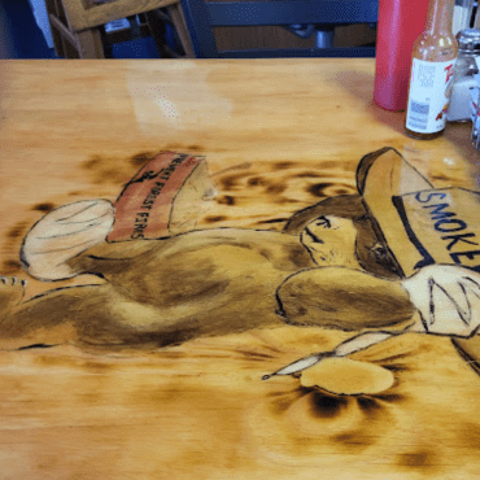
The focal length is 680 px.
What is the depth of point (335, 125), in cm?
81.9
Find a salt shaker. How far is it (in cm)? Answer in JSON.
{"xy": [465, 73], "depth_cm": 79.6}
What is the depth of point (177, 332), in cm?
55.2
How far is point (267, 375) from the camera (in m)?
0.523
